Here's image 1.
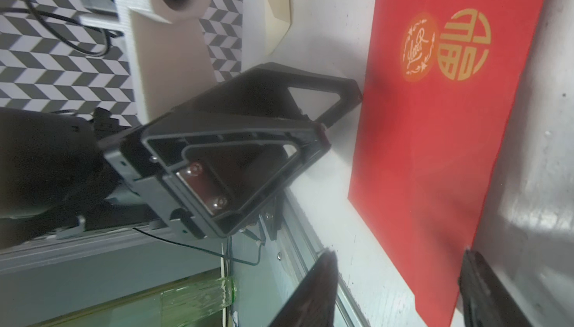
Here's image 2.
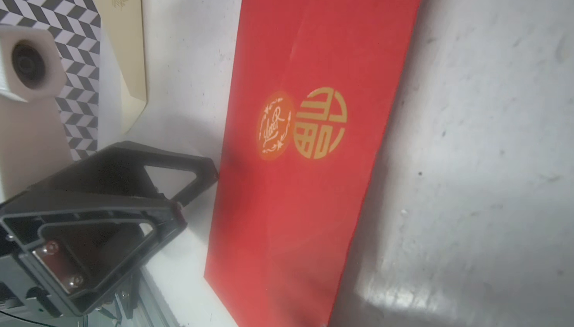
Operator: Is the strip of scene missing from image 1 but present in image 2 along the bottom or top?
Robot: top
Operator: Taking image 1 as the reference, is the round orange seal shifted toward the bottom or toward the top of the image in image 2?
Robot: toward the bottom
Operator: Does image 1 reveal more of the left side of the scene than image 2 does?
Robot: yes
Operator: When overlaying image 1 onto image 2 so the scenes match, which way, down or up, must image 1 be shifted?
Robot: down
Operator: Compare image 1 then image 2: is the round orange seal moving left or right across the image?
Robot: left
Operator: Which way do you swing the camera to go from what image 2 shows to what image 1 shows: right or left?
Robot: left
